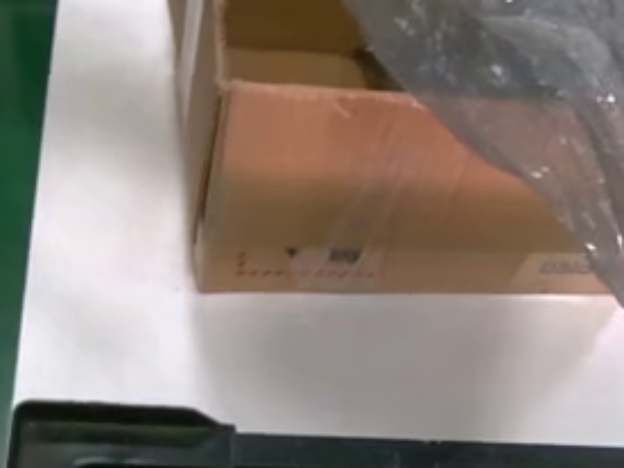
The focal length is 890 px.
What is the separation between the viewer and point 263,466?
1.061 feet

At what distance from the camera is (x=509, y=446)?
1.161 feet

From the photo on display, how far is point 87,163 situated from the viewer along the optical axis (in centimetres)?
60.5

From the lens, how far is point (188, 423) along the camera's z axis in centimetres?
32.3

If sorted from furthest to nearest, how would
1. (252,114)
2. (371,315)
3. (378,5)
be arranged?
1. (371,315)
2. (252,114)
3. (378,5)

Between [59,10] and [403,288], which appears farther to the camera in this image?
[59,10]

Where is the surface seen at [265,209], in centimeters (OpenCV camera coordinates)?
(-2.4, -1.3, 49.5)

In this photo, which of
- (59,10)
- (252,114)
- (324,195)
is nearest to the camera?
(252,114)

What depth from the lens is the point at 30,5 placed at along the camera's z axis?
1774 millimetres

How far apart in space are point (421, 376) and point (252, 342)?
0.344ft

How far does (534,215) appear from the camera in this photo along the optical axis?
0.53 m

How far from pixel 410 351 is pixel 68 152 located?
259 mm

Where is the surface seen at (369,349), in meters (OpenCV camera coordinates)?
(0.036, 0.071, 0.545)

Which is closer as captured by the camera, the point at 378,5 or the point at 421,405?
the point at 378,5

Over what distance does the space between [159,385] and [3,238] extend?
3.243ft

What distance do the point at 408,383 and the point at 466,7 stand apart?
31.5 centimetres

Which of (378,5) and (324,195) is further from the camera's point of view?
(324,195)

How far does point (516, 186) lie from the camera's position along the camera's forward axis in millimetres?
504

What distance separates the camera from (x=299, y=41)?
2.314ft

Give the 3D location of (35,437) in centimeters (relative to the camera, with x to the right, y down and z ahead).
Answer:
(-9.4, 7.0, 30.8)

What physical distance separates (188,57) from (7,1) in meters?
1.34

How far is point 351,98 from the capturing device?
0.44m

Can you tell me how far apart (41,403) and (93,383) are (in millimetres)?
189
